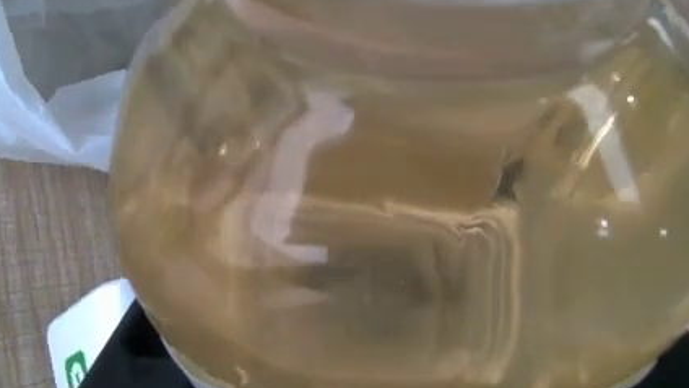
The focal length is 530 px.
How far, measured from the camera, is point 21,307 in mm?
179

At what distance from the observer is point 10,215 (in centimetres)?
19.2

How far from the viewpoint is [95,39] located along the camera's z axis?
261 mm

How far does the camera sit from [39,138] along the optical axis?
0.14 metres

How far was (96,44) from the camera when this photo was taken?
260 mm

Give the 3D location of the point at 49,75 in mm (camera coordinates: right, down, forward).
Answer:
(-135, -54, 240)

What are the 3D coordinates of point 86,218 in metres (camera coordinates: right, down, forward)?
(-0.104, 0.010, 0.210)

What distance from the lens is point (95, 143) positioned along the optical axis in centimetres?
15.1

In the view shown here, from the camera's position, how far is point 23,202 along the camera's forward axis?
19.7cm

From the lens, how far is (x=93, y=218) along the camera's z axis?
212mm

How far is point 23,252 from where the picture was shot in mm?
188
